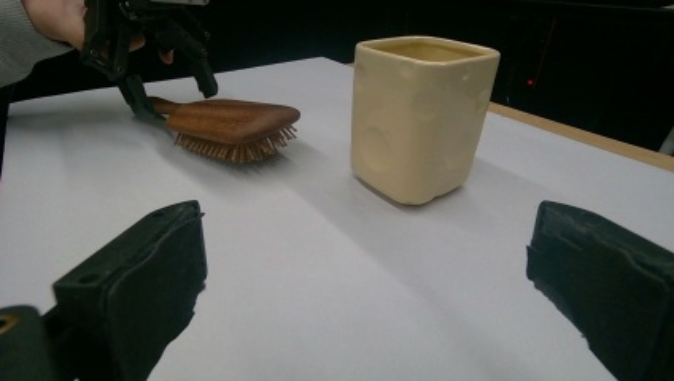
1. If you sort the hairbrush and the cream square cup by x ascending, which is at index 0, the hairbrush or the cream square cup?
The hairbrush
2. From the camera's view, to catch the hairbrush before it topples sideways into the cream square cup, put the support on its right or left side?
Right
